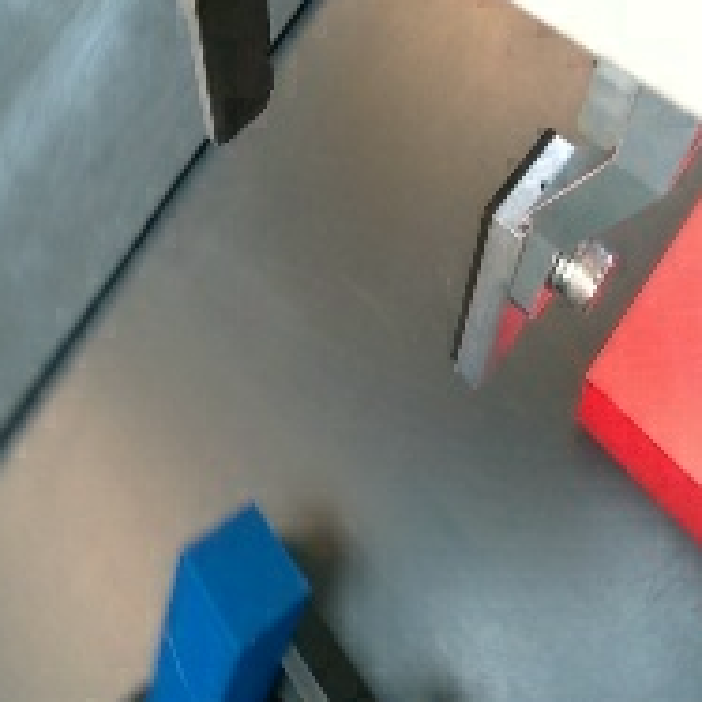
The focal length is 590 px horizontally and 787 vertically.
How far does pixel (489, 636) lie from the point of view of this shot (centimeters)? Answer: Around 23.6 centimetres.
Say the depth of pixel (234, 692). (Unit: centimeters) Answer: Around 18.2 centimetres.
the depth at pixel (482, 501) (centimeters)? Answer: Around 24.7 centimetres.
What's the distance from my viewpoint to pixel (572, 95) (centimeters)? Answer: Around 27.4 centimetres.
